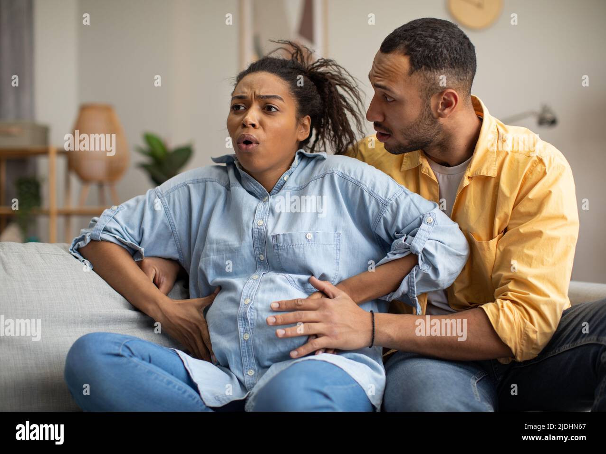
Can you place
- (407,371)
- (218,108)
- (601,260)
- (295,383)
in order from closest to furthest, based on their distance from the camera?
1. (295,383)
2. (407,371)
3. (601,260)
4. (218,108)

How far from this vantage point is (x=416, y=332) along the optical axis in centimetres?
125

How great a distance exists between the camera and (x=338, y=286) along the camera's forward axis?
1302mm

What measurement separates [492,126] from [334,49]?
2408 mm

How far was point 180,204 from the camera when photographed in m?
1.44

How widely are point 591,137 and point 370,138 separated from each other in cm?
234

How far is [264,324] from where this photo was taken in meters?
1.23

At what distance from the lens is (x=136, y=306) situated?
1354 millimetres

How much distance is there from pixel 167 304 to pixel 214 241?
0.18 meters

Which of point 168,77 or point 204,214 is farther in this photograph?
point 168,77

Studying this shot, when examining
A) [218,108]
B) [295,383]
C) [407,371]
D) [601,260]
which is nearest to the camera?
[295,383]

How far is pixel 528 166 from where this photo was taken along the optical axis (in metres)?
1.33

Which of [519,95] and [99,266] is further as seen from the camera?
[519,95]

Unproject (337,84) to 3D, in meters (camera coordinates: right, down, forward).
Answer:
(0.09, -0.39, 1.61)

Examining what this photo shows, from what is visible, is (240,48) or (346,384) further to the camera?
(240,48)

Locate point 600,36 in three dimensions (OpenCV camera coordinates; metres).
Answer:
(1.72, -1.11, 3.38)

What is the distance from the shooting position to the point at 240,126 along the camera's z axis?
4.49 feet

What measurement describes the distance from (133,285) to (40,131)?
2.86 meters

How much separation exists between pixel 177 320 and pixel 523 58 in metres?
2.93

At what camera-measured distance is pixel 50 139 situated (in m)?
4.16

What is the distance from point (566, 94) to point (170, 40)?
2.58 metres

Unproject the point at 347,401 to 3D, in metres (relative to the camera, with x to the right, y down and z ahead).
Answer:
(0.08, 0.32, 1.08)

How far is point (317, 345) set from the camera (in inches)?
46.4
